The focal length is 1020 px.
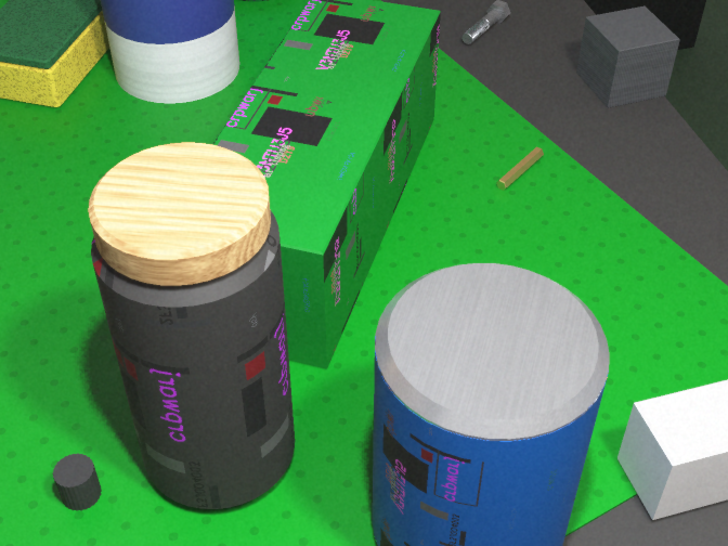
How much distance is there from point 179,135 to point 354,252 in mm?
170

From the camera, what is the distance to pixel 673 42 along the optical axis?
580 millimetres

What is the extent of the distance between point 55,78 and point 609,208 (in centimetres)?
31.9

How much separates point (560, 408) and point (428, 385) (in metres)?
0.04

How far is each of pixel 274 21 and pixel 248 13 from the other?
0.066 feet

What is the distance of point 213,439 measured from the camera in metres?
0.36

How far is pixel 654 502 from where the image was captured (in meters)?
0.39

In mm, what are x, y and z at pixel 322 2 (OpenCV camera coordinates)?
(-22, -144, 542)

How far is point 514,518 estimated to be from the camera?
0.33 meters

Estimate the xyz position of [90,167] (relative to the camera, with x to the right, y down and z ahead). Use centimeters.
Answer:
(-15.0, -5.8, 55.5)

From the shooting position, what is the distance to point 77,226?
1.708ft

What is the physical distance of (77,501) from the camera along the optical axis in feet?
1.30

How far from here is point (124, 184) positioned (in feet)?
1.07

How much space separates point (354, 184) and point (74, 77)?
0.822 ft

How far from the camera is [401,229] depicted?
1.706 ft

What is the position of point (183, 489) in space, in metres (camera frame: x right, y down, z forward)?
(-0.069, 0.082, 0.388)

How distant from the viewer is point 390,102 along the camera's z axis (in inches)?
18.77
